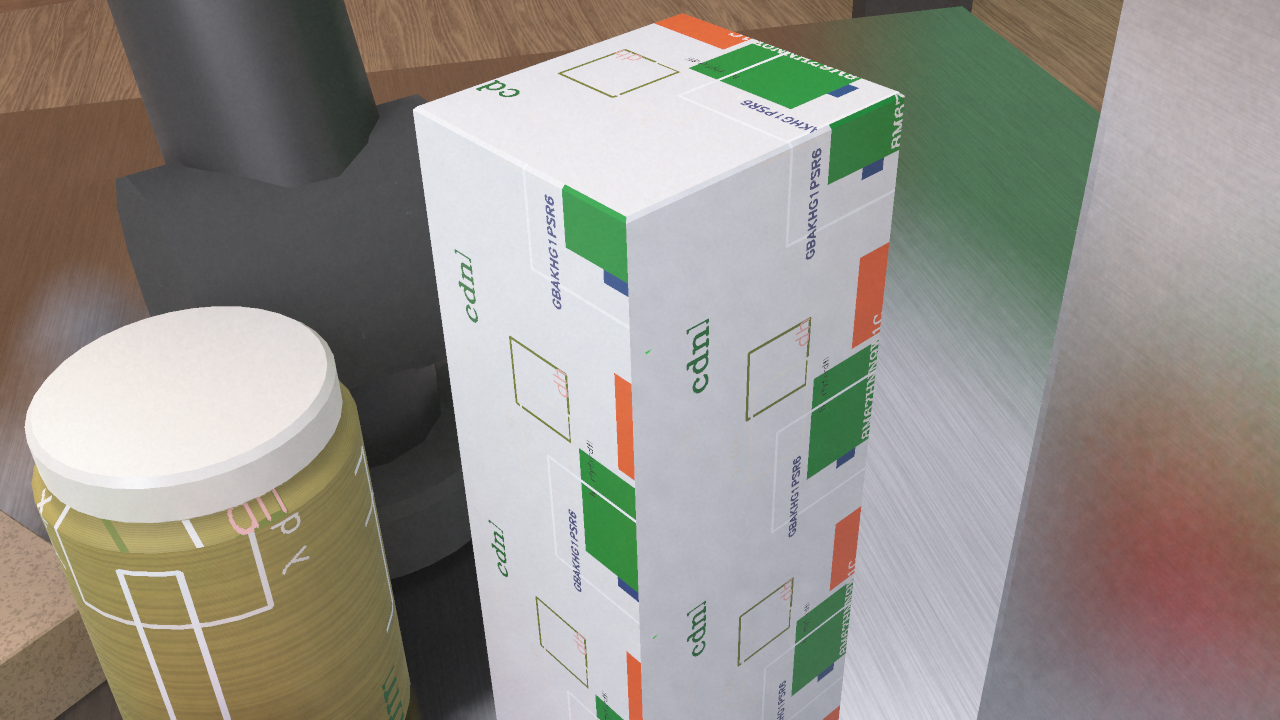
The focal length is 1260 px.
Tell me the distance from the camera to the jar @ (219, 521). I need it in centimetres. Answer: approx. 31 centimeters
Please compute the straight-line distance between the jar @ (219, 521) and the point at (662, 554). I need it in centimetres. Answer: approx. 12 centimeters
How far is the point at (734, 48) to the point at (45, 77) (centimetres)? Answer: approx. 257 centimeters
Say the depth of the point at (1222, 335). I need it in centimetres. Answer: approx. 16 centimeters
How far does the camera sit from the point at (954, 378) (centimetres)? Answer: approx. 56 centimeters
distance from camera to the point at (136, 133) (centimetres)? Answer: approx. 78 centimeters
